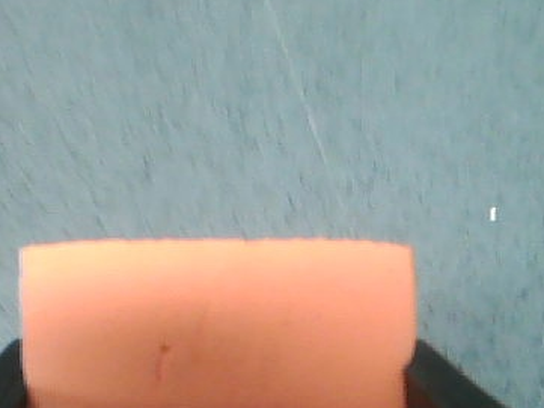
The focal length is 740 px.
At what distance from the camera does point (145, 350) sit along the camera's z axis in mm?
99

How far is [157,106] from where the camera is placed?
32.4 centimetres

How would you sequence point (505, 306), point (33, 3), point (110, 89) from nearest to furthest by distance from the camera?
1. point (505, 306)
2. point (110, 89)
3. point (33, 3)

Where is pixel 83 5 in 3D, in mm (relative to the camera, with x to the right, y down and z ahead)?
(-90, -96, 352)

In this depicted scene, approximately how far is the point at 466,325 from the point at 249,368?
20.0 cm

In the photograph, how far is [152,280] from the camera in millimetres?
101

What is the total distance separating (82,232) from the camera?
0.285 metres

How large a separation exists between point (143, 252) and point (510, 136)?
0.268 metres

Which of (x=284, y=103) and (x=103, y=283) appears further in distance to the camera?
(x=284, y=103)

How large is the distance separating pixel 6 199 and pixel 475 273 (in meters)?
0.187

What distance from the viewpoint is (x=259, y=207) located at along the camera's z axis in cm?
30.2

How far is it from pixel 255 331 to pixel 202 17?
0.917 feet

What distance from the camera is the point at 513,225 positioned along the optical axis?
0.311 m

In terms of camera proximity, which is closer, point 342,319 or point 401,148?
point 342,319

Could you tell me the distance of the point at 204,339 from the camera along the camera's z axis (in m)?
0.100

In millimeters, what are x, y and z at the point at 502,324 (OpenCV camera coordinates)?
(86, 45, 285)

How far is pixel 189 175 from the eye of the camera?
1.004 ft

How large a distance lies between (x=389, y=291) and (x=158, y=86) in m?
0.243

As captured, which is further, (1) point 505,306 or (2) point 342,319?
(1) point 505,306

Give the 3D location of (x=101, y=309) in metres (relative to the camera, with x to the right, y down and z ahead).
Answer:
(-0.023, 0.014, 0.099)

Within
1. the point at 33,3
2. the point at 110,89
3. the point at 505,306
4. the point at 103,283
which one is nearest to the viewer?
the point at 103,283

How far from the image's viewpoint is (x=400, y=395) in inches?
4.04

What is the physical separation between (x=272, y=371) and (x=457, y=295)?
0.668 feet
